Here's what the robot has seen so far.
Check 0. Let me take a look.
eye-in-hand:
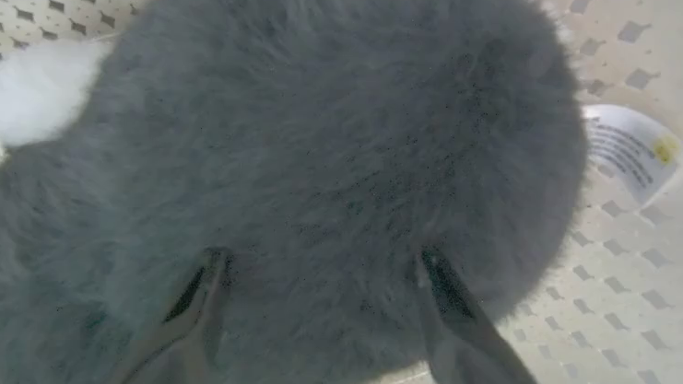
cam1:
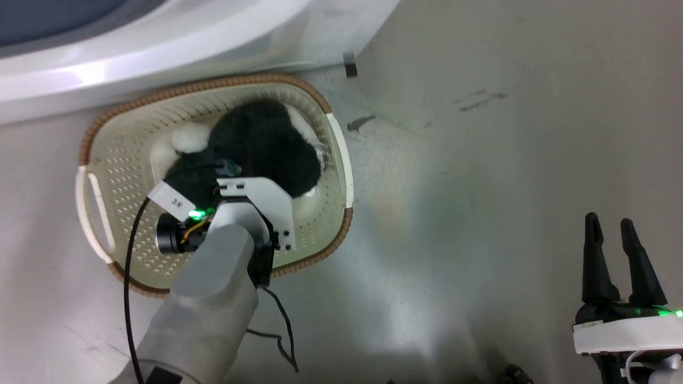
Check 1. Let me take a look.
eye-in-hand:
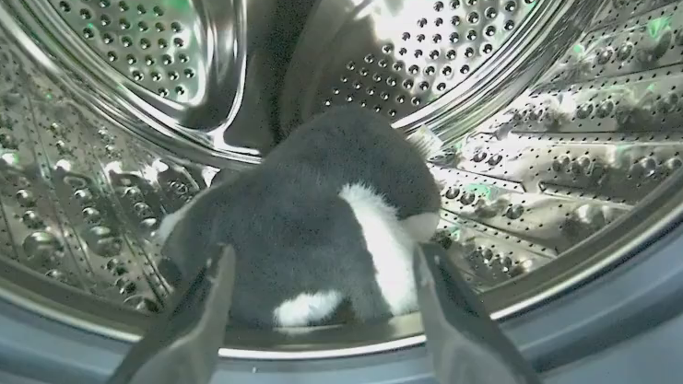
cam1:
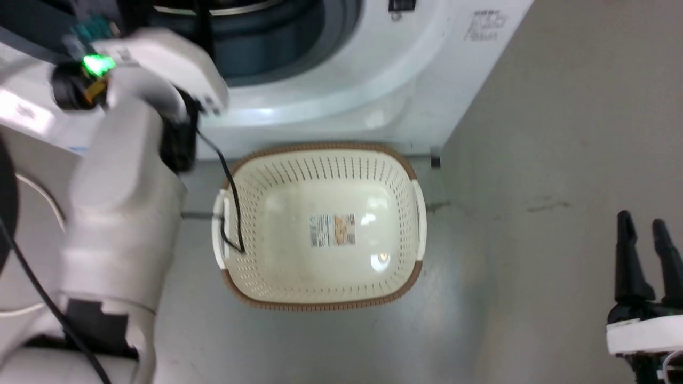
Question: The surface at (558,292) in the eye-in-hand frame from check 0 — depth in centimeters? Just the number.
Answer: 17.2

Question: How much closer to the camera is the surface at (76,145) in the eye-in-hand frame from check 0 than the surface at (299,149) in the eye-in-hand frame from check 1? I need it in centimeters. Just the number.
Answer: 18.0

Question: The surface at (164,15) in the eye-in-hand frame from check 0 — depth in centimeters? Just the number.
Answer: 11.1

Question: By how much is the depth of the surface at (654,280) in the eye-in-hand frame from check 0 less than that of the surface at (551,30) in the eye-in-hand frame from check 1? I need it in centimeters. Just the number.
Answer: 26.4

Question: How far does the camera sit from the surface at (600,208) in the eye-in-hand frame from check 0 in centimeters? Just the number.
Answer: 15.3

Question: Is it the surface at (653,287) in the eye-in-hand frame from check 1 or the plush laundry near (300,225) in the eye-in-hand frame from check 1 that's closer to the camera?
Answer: surface at (653,287) in the eye-in-hand frame from check 1

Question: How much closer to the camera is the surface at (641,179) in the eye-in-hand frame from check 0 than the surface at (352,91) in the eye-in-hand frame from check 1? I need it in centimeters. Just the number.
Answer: 33.3

